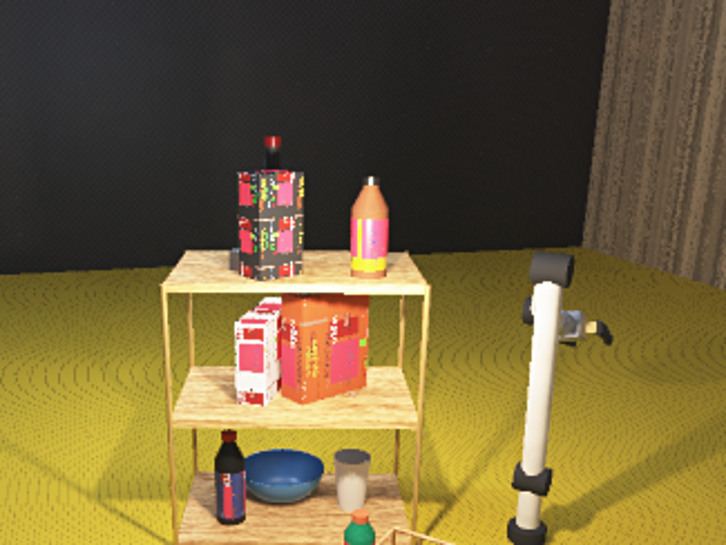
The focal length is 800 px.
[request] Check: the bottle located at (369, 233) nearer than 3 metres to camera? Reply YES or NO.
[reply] YES
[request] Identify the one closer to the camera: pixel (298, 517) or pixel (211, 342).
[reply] pixel (298, 517)
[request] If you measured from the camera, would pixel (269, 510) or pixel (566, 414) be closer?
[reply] pixel (269, 510)
